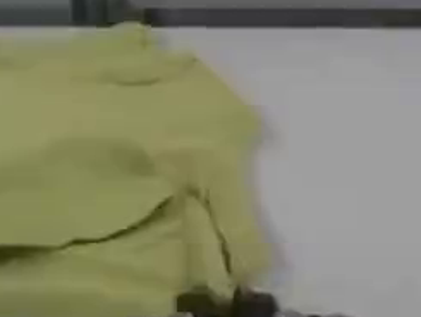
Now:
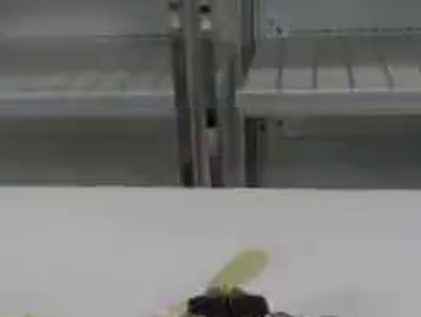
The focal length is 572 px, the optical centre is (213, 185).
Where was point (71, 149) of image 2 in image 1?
out of view
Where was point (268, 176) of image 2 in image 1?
hidden
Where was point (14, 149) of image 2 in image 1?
out of view
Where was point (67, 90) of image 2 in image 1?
out of view
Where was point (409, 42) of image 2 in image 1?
out of view
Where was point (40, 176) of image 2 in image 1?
out of view
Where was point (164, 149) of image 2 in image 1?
hidden
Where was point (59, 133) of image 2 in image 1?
out of view
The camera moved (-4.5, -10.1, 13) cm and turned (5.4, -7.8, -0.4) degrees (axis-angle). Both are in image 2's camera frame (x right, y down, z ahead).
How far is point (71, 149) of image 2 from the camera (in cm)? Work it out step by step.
Same point in image 1: out of view, so can't triangulate
Depth by eye ≈ 134.6 cm
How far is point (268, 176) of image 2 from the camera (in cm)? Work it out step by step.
Same point in image 1: hidden, so can't triangulate
Depth by eye ≈ 128.9 cm
